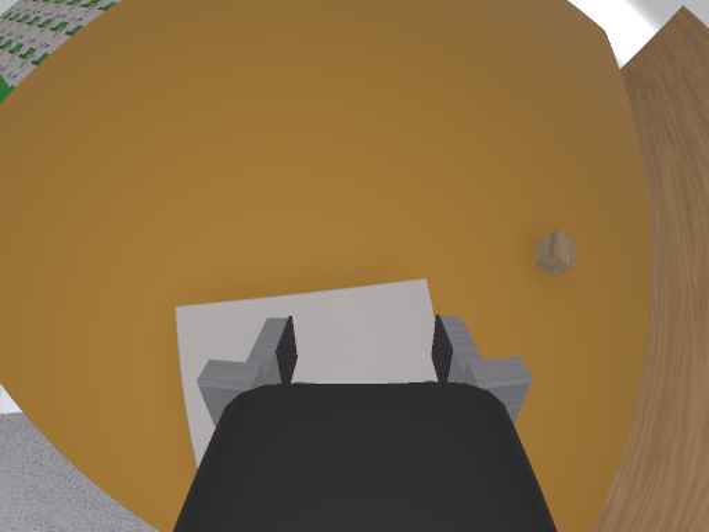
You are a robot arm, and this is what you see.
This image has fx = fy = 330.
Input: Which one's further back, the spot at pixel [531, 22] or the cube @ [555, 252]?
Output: the spot at pixel [531, 22]
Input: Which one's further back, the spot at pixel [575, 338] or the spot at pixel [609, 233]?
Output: the spot at pixel [609, 233]
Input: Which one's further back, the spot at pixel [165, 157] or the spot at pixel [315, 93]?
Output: the spot at pixel [315, 93]
